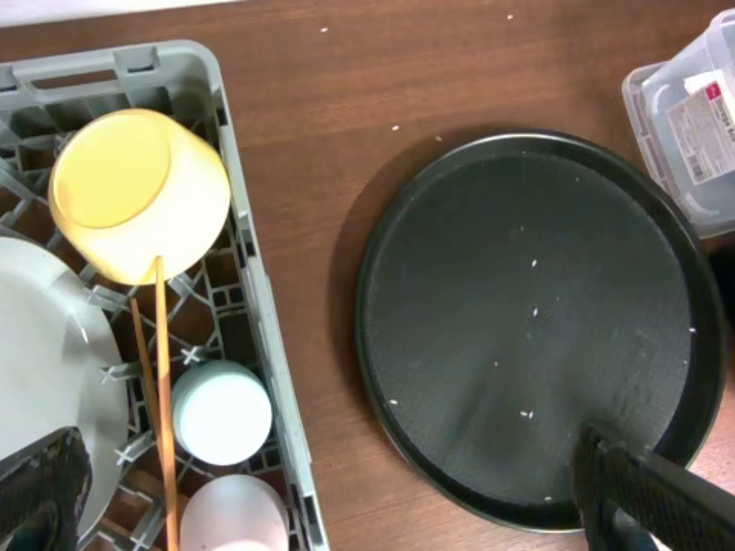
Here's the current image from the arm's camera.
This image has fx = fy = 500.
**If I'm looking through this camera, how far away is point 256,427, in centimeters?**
31.1

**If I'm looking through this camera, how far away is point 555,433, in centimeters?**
46.2

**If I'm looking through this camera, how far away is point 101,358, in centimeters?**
36.4

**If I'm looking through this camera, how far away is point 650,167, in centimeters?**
53.1

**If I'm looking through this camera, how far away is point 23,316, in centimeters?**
31.0

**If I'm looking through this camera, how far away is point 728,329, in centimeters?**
51.1

